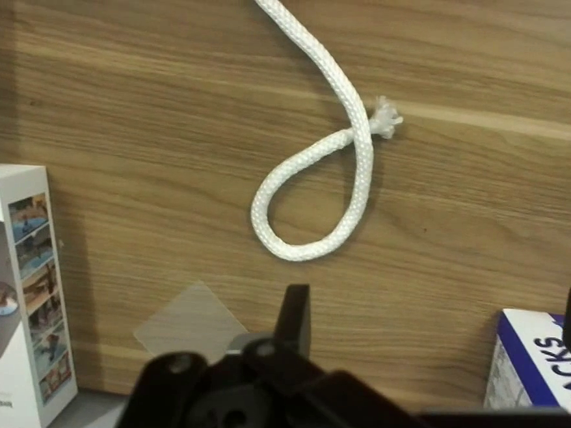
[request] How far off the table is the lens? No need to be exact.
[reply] The camera is 406 millimeters above the table.
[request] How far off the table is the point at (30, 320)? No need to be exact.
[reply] The point at (30, 320) is 46 millimeters above the table.
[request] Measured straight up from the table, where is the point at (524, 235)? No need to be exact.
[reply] Relative to the table, the height of the point at (524, 235) is 0 millimeters.
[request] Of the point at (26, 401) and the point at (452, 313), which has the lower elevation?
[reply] Of the point at (26, 401) and the point at (452, 313), the point at (452, 313) is lower.
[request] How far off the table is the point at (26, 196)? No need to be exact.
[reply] Measured up from the table, the point at (26, 196) is at 26 millimeters.
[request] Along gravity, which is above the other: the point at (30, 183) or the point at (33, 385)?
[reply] Of the point at (30, 183) and the point at (33, 385), the point at (33, 385) is higher.
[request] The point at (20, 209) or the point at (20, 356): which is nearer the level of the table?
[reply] Of the point at (20, 209) and the point at (20, 356), the point at (20, 209) is lower.
